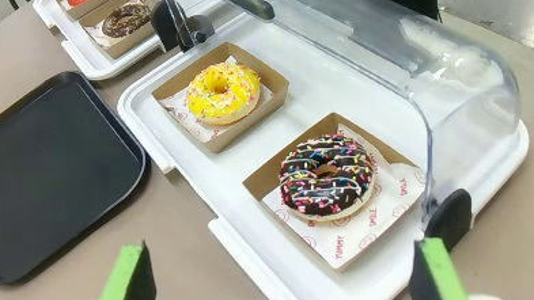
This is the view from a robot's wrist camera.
[INFO] est. distance the chocolate donut seen at (326, 175) to the yellow donut seen at (224, 91): 0.202 m
[INFO] nearest pick (the chocolate donut seen at (326, 175), the yellow donut seen at (224, 91)): The chocolate donut
[INFO] width of the chocolate donut seen at (326, 175) in scene: 0.089 m
[INFO] the black tray seen at (46, 171) z distance from camera: 0.630 m
